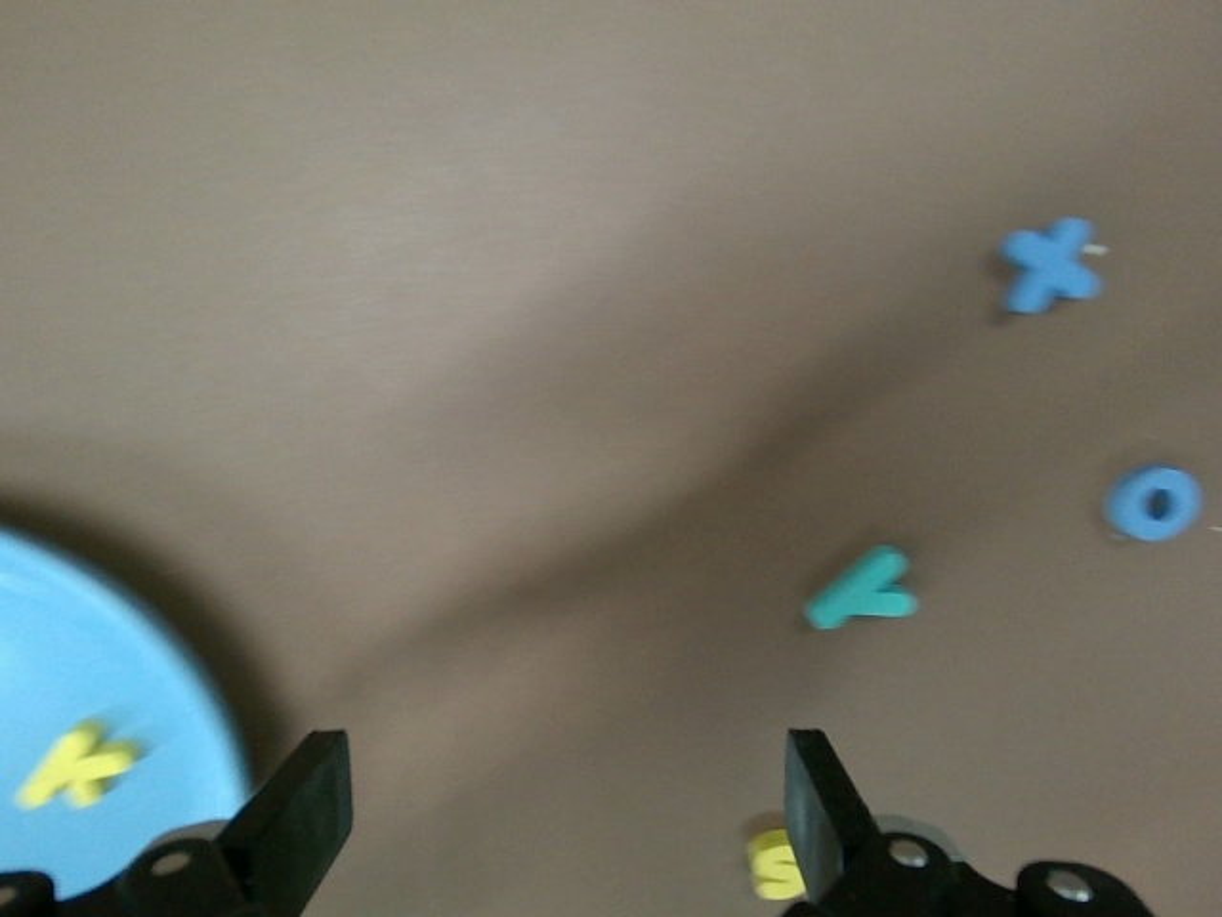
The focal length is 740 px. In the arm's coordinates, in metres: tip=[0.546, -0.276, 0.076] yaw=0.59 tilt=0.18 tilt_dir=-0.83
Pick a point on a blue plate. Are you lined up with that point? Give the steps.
Blue plate: pixel (86, 654)
Where the gripper would land: (577, 588)
Error right in the picture ≈ -0.158 m
Error up in the picture ≈ -0.015 m
Picture right, in the arm's axes = (cos(yaw), sin(yaw)) = (cos(0.59), sin(0.59)) = (0.831, 0.556)
Picture up, in the arm's axes = (-sin(yaw), cos(yaw)) = (-0.556, 0.831)
Move = error right * picture right + error up * picture up = -0.158 * (0.831, 0.556) + (-0.015) * (-0.556, 0.831) = (-0.123, -0.100) m
Target = tip + move = (0.546, -0.276) + (-0.123, -0.100) = (0.423, -0.376) m
Distance to move = sqrt((-0.123)^2 + (-0.100)^2) = 0.159 m
Lined up (within 0.02 m)? 0.159 >= 0.02, so no
